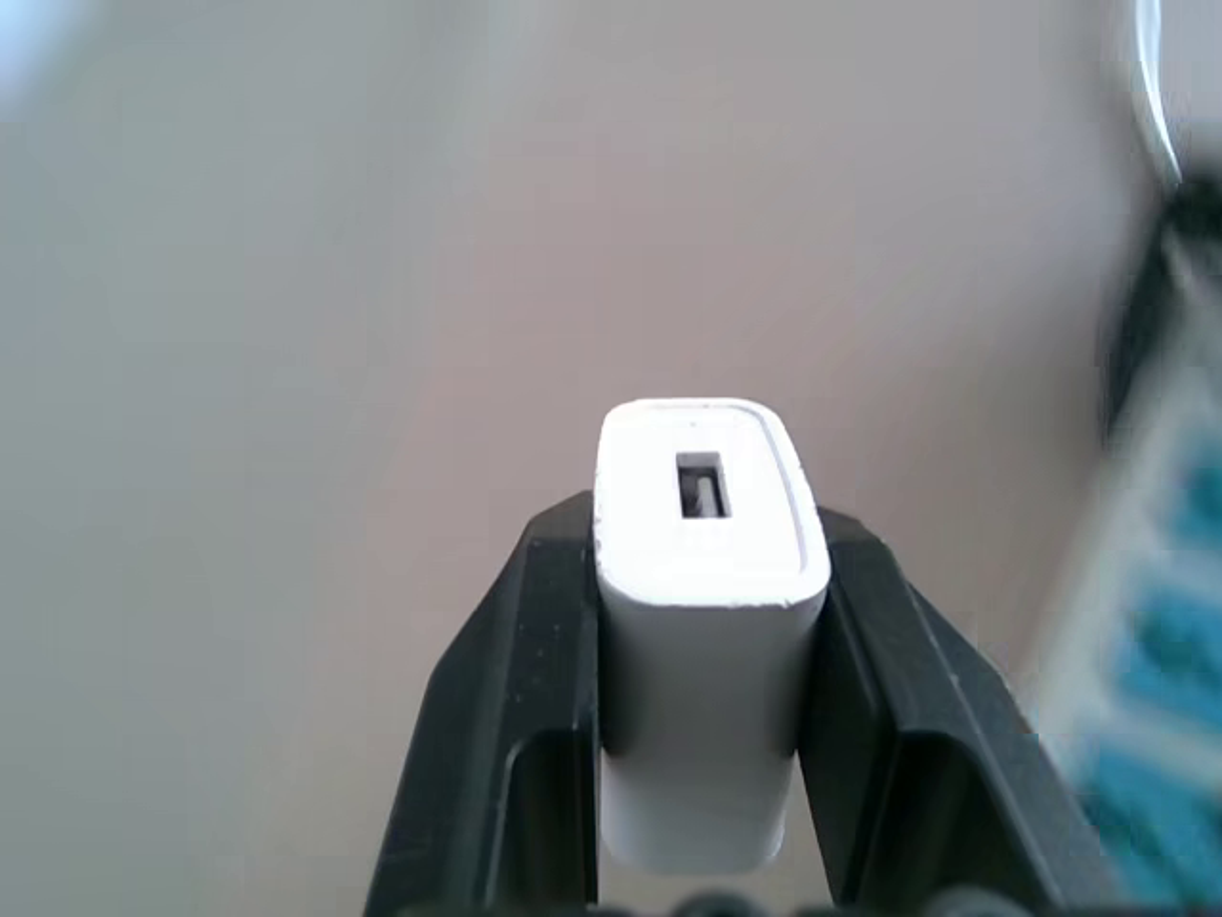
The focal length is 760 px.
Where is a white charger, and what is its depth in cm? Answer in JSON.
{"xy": [705, 610], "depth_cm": 6.8}
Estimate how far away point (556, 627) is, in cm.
6.8
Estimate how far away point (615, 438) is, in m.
0.087
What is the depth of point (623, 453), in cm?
8.4
